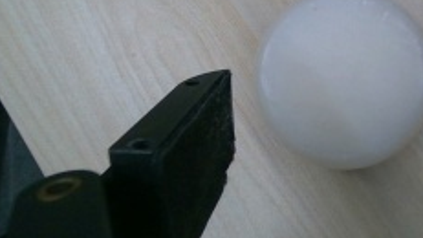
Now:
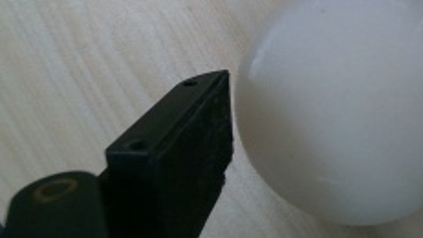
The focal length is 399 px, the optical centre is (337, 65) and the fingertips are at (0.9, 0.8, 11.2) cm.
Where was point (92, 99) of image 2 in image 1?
[137, 96]
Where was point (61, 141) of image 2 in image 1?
[111, 130]
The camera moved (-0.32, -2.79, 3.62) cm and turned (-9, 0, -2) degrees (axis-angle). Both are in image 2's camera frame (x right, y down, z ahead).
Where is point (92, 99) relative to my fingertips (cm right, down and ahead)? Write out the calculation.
In image 1: (137, 96)
Lens distortion: small
With the camera's turn undone = (137, 96) rotated by (9, 0, 2) degrees = (137, 26)
Disparity in y = 26 - 99 = -73 px
Pixels from centre = 26 - 65 = -39 px
Depth = (focal length * move down - pixels from centre * move ahead) / disparity = (399 * (-2.79) - (-39) * 3.62) / (-73) = (-1113.21 - (-141.18)) / (-73) = -972.03 / (-73) = 13.3 cm
Right of the camera = (x - centre x) * depth / focal length = (92 - 337) * 13.3 / 399 = -8.2 cm
Down from the camera = (y - centre y) * depth / focal length = (99 - 65) * 13.3 / 399 = 1.1 cm
From the fingertips = (right, down, depth) - fingertips = (-8.2, 1.1, 13.3) - (0.9, 0.8, 11.2) = (-9.1, 0.3, 2.1) cm
Would closing now pinch that exact spot? no
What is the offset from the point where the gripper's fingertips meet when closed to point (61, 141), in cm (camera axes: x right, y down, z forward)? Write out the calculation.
In image 1: (111, 130)
Lens distortion: small
With the camera's turn undone = (111, 130) rotated by (9, 0, 2) degrees = (113, 59)
Disparity in y = 59 - 141 = -82 px
Pixels from centre = 59 - 65 = -6 px
Depth = (focal length * move down - pixels from centre * move ahead) / disparity = (399 * (-2.79) - (-6) * 3.62) / (-82) = (-1113.21 - (-21.72)) / (-82) = -1091.49 / (-82) = 13.3 cm
Right of the camera = (x - centre x) * depth / focal length = (61 - 337) * 13.3 / 399 = -9.2 cm
Down from the camera = (y - centre y) * depth / focal length = (141 - 65) * 13.3 / 399 = 2.5 cm
From the fingertips = (right, down, depth) - fingertips = (-9.2, 2.5, 13.3) - (0.9, 0.8, 11.2) = (-10.1, 1.7, 2.1) cm
Would closing now pinch that exact spot? no
